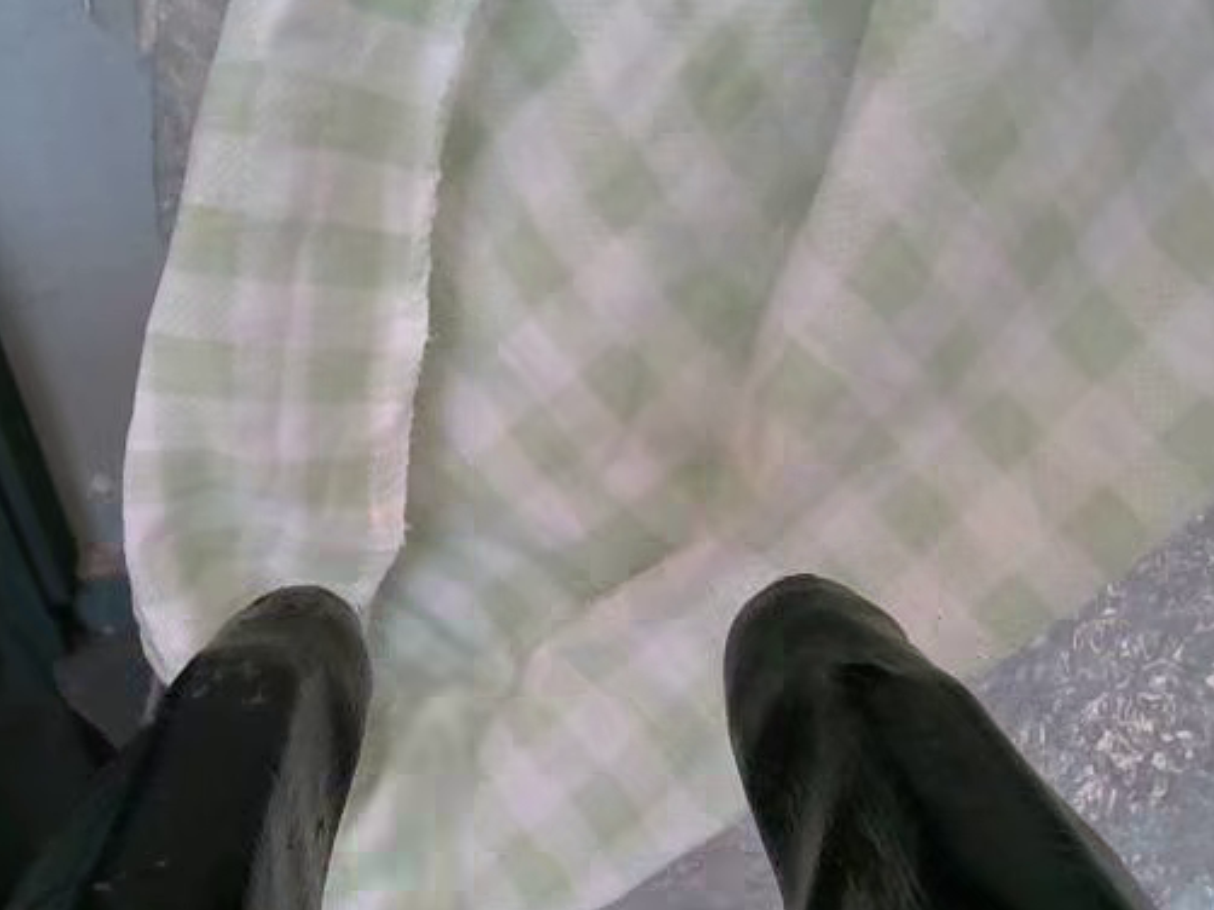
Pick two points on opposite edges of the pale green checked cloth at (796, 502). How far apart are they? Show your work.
Physical size ≈ 19.0 cm
Edge pixels: (126, 502), (1203, 502)
Apparent size = 1203 − 126 = 1077 px
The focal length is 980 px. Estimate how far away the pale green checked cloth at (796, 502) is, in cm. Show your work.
Distance = focal length × physical size / apparent size = 980 × 19.0 / 1077 = 17.3 cm
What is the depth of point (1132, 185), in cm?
15.8
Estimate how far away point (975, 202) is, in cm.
16.0
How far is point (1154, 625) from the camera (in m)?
0.219
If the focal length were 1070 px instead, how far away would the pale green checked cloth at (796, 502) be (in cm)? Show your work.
Distance = focal length × physical size / apparent size = 1070 × 19.0 / 1077 = 18.9 cm
